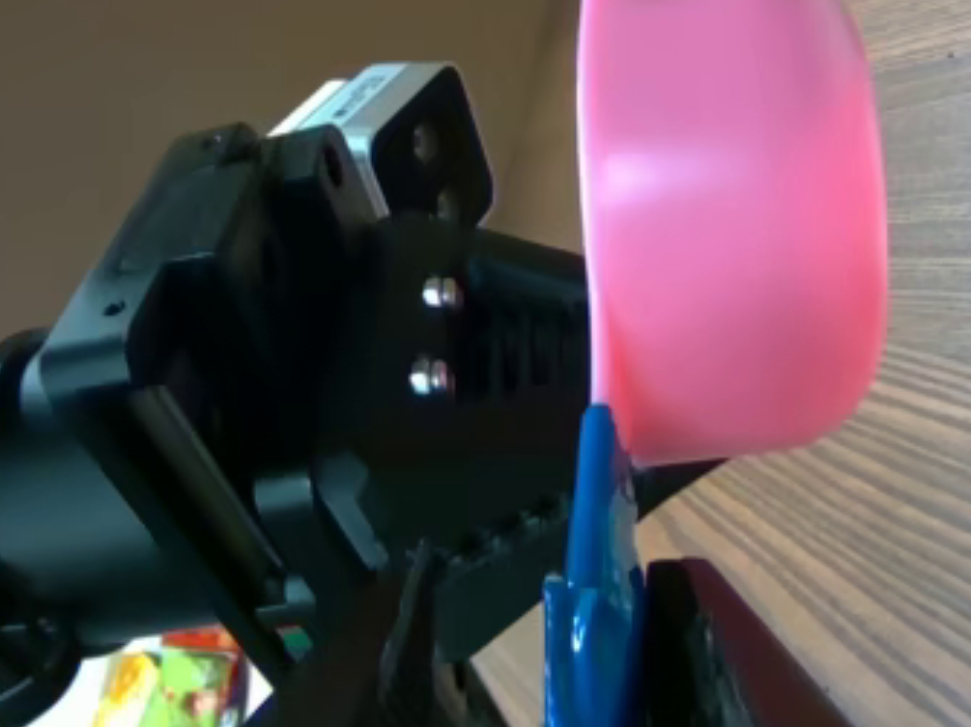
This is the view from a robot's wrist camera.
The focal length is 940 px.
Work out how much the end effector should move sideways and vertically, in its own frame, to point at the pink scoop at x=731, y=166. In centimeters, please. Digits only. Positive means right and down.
(2.0, -3.6)
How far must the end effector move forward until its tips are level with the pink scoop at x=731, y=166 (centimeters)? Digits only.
2.9
